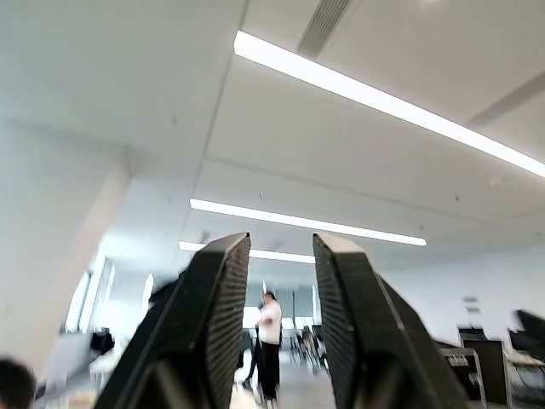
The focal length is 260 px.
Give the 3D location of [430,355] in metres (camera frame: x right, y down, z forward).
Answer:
(0.032, 0.028, 0.054)

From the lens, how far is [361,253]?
0.071m

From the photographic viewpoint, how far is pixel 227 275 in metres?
0.068

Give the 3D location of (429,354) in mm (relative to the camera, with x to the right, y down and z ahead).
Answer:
(32, 27, 54)

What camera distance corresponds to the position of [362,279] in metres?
0.064

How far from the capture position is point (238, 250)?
0.256 ft

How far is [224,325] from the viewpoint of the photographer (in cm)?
6.6

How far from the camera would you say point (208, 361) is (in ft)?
0.194

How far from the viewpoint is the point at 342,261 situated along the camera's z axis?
0.068 metres

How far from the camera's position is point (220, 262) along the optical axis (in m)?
0.068

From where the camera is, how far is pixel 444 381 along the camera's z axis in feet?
0.164

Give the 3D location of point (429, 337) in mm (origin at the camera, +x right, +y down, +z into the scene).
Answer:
(34, 25, 57)
